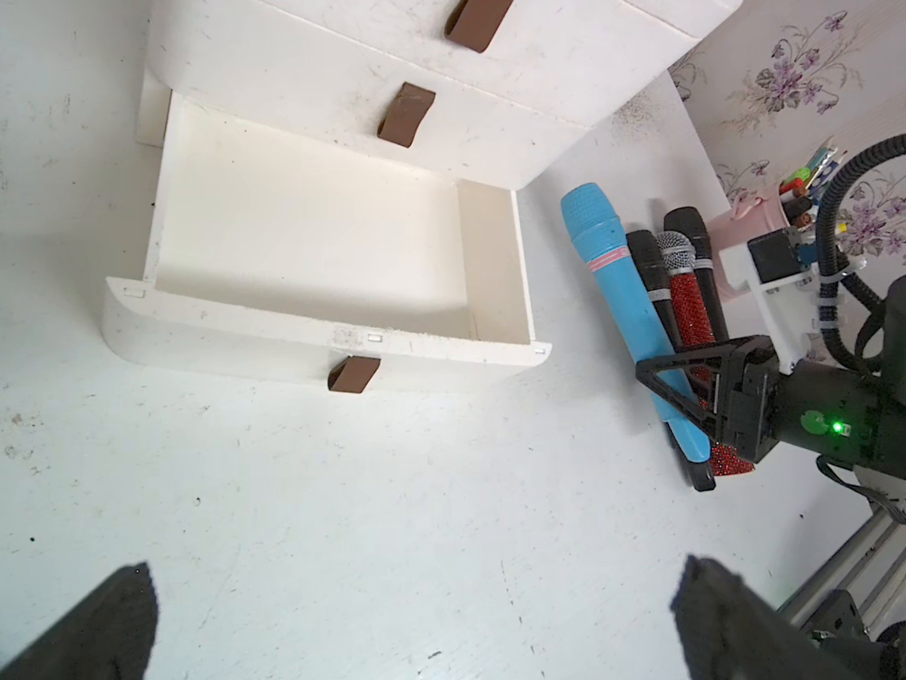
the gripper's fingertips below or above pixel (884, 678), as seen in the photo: Above.
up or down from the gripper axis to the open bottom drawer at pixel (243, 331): Down.
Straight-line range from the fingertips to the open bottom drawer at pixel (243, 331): 198mm.
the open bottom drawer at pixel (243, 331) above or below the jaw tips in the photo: Above.
